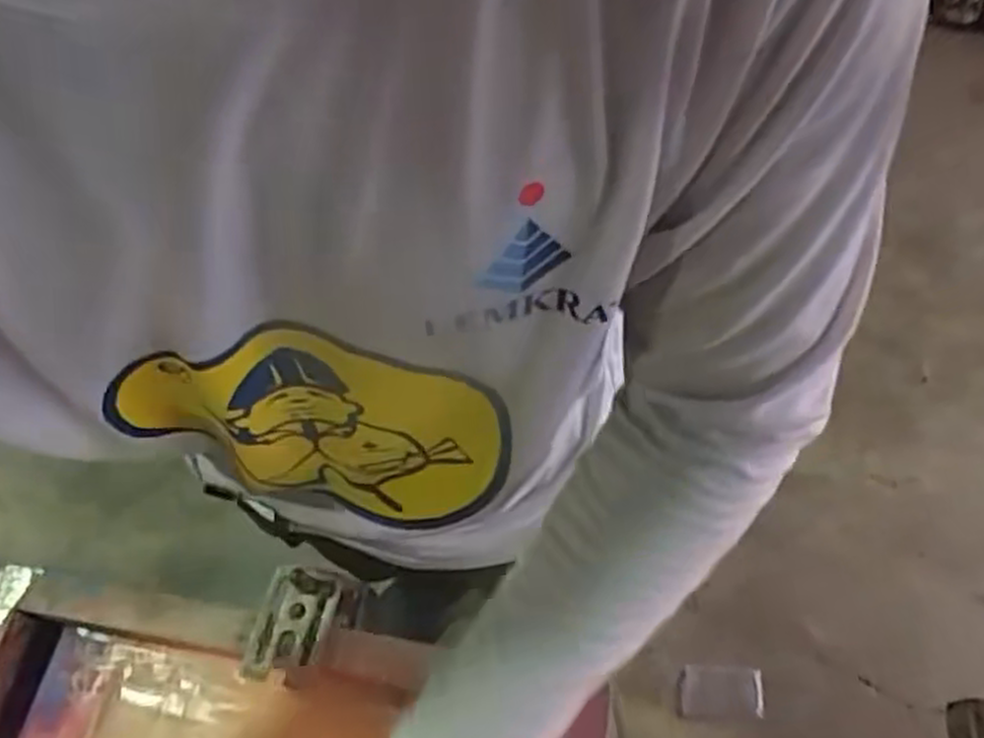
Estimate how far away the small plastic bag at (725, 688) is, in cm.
133.5
